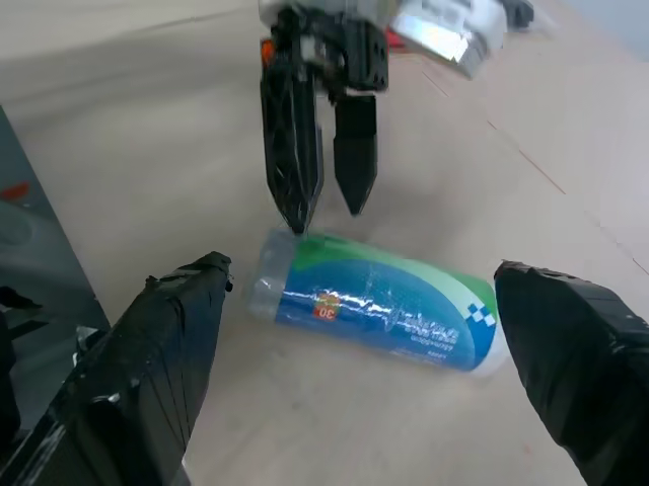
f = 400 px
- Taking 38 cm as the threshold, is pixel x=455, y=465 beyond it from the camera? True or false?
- false
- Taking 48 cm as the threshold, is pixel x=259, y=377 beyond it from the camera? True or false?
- false
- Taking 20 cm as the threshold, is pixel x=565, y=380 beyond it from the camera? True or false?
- false
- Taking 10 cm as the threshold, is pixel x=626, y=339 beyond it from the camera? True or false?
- false
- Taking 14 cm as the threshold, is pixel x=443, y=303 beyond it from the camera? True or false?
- true
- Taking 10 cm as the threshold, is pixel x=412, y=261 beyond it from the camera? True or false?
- true
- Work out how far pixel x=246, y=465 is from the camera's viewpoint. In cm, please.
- 18.2 cm from the camera.
